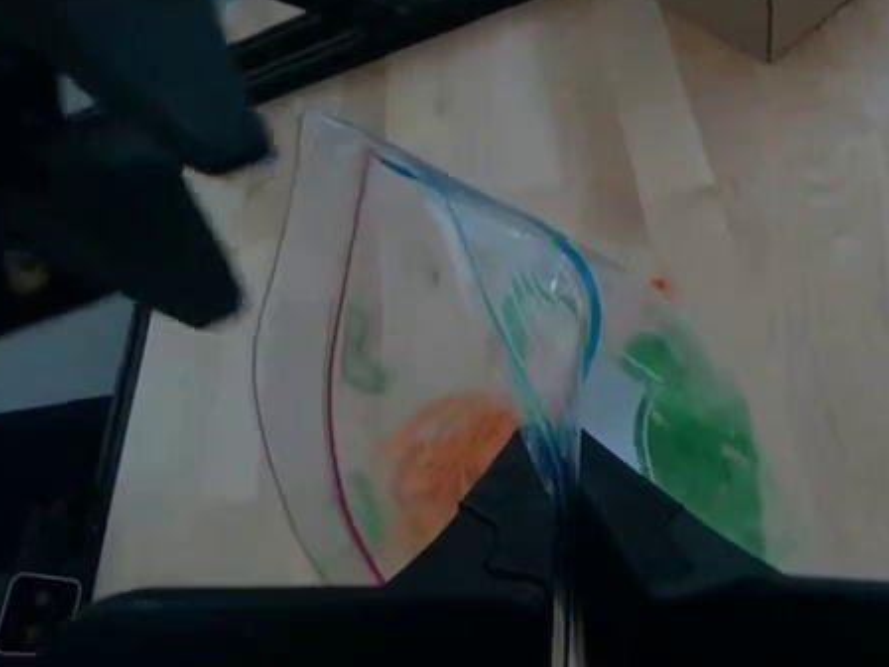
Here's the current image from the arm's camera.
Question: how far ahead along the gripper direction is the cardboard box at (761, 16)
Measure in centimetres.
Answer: 32.0

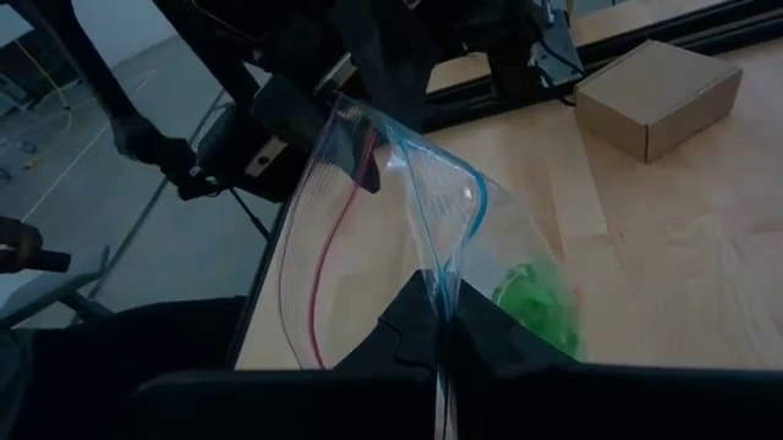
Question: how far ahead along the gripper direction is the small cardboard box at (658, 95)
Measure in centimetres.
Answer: 31.2

